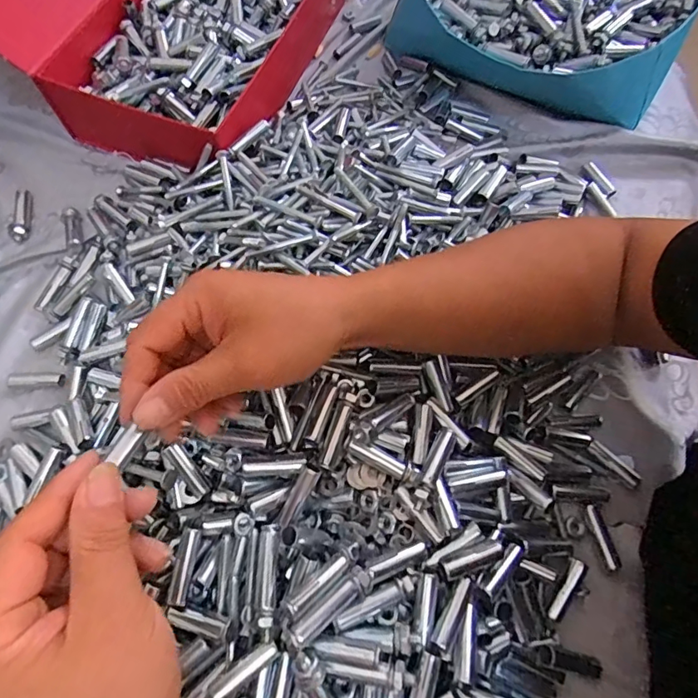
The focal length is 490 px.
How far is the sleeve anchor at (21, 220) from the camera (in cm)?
44.3
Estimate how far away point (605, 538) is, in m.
0.330
